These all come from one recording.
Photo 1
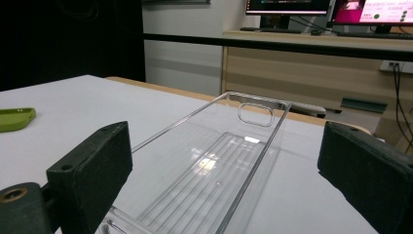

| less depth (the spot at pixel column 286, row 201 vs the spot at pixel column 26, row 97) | the spot at pixel column 286, row 201 |
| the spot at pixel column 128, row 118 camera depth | 407 millimeters |
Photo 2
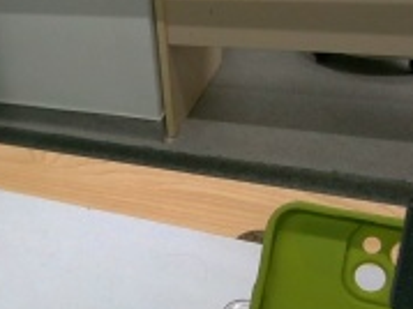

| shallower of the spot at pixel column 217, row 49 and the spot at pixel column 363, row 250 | the spot at pixel column 363, row 250 |
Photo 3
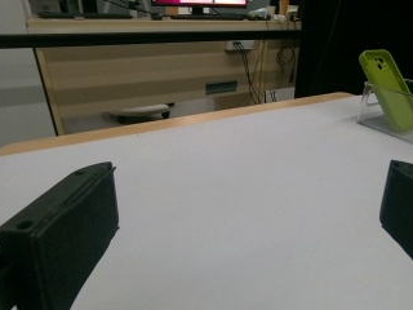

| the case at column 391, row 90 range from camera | 427 millimeters |
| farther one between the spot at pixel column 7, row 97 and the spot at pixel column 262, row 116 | the spot at pixel column 7, row 97 |
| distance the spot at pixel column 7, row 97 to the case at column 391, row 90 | 1369 millimeters |
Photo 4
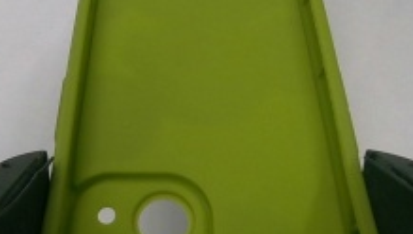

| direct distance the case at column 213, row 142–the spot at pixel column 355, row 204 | 34 millimeters |
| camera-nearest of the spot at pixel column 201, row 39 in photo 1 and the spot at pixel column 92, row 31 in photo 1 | the spot at pixel column 201, row 39 in photo 1 |
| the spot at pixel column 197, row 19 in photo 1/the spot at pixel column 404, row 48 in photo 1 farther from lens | the spot at pixel column 197, row 19 in photo 1 |
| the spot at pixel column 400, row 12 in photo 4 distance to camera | 227 millimeters |
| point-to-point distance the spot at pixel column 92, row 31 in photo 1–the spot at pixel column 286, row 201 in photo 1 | 1640 millimeters |
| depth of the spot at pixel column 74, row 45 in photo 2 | 1536 millimeters |
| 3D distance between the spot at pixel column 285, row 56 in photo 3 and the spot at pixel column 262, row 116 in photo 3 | 1379 millimeters |
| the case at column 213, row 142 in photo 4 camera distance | 99 millimeters |
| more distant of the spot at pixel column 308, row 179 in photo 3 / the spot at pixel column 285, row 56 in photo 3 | the spot at pixel column 285, row 56 in photo 3 |
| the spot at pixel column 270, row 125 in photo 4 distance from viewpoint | 102 millimeters |
